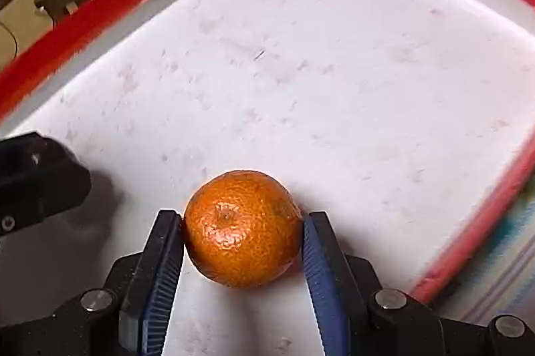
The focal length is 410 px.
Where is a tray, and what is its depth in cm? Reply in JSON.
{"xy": [319, 41], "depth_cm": 19.1}
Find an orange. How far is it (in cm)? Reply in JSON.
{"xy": [241, 222], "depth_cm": 11.4}
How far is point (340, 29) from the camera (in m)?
0.19
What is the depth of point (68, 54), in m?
0.22
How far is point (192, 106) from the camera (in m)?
0.19
